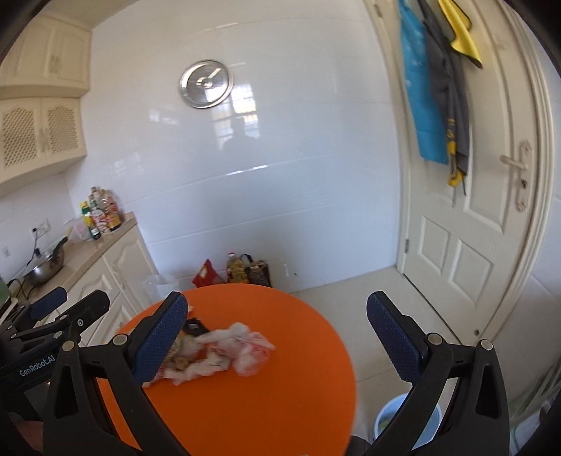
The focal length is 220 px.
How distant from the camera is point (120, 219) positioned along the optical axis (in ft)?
3.841

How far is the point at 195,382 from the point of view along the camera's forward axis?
31.2cm

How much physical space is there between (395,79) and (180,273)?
6.272 feet

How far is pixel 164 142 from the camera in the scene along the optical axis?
1062 millimetres

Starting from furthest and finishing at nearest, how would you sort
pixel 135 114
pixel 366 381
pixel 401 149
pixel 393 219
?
pixel 393 219, pixel 401 149, pixel 135 114, pixel 366 381

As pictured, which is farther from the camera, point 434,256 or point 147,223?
point 147,223

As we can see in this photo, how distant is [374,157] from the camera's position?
1199mm

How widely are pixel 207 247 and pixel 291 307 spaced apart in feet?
3.250

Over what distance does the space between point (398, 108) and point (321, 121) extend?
1.717ft

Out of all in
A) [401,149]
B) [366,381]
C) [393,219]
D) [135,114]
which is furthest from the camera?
[393,219]

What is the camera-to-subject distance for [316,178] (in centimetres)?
123.3

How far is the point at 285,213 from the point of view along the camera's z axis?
1.302 m

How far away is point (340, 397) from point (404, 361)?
0.284m

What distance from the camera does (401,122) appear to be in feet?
3.423

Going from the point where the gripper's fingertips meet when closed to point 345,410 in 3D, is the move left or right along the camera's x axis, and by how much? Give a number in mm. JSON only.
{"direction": "right", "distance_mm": 106}

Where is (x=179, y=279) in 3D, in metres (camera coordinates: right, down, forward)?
(-0.674, 0.335, 1.413)

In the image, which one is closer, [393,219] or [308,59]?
[308,59]

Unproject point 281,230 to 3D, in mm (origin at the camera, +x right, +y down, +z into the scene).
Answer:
(45, -12, 1342)

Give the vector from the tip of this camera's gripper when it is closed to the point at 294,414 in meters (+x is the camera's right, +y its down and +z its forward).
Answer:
(0.029, 0.238, 0.111)

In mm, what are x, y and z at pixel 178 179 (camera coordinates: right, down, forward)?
(-561, -312, 1157)

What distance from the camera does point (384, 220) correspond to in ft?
4.532

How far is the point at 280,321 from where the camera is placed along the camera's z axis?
0.440 m

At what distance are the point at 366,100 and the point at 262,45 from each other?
69.4cm

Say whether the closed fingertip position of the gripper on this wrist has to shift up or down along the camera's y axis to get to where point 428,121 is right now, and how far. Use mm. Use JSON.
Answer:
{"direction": "up", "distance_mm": 559}

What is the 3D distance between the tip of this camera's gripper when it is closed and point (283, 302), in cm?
38.7

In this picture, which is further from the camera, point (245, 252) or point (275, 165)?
point (245, 252)

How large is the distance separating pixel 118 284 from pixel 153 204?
53.5 centimetres
